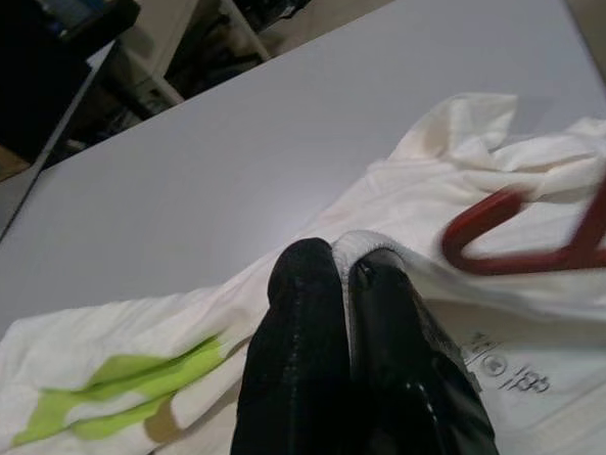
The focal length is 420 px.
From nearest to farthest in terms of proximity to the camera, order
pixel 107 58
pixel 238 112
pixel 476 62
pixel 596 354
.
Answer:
pixel 596 354, pixel 476 62, pixel 238 112, pixel 107 58

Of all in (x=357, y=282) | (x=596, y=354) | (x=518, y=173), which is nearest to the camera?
(x=357, y=282)

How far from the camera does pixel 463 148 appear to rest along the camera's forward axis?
0.23 m

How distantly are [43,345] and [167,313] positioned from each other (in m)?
0.16

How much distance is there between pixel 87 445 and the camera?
277mm

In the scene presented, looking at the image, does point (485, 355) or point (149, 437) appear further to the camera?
point (149, 437)

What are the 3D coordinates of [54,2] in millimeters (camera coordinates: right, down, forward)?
(-526, -477, 867)

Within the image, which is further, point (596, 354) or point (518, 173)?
point (518, 173)

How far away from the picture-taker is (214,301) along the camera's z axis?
10.27 inches

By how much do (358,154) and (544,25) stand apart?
0.16m

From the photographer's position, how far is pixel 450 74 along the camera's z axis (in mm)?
312

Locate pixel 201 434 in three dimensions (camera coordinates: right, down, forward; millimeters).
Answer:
(-60, 122, 241)

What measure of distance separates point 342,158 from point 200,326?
16.3 cm

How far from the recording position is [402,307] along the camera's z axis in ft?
0.22

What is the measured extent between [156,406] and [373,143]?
0.771 feet

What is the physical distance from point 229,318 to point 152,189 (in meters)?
0.25

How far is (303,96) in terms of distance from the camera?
1.301 feet

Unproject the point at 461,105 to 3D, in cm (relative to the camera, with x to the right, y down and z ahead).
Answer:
(9.0, -6.9, 23.4)

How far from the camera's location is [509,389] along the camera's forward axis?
166mm

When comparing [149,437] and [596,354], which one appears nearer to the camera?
[596,354]

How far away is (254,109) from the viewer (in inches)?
16.86

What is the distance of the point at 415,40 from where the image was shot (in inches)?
13.97

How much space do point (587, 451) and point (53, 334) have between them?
0.41 meters
